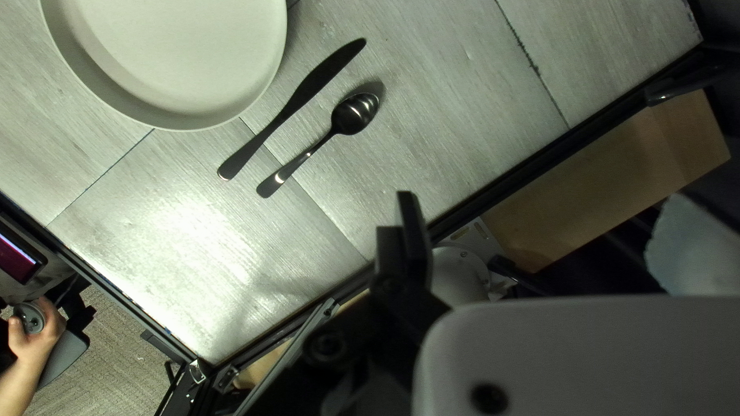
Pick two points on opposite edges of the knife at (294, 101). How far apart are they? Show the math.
True span ≈ 23.8 cm
Edge pixels: (219, 176), (358, 39)
Span in pixels = √((358 - 219)² + (176 - 39)²) = 195 px
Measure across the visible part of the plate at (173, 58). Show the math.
True span ≈ 22.7 cm
Edge pixels: (68, 65), (278, 65)
Span in pixels = 278 - 68 = 210 px
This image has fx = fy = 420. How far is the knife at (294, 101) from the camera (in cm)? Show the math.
Depth = focal length × true span / span in pixels = 420 × 23.8 / 195 = 51.3 cm
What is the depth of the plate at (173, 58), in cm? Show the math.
Depth = focal length × true span / span in pixels = 420 × 22.7 / 210 = 45.4 cm
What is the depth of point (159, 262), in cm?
57.5
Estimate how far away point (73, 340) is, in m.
0.976
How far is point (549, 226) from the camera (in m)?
0.562
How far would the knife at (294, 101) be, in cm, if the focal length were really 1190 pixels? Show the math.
Depth = focal length × true span / span in pixels = 1190 × 23.8 / 195 = 145.2 cm
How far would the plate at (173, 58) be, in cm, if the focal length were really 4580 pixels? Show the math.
Depth = focal length × true span / span in pixels = 4580 × 22.7 / 210 = 495.1 cm
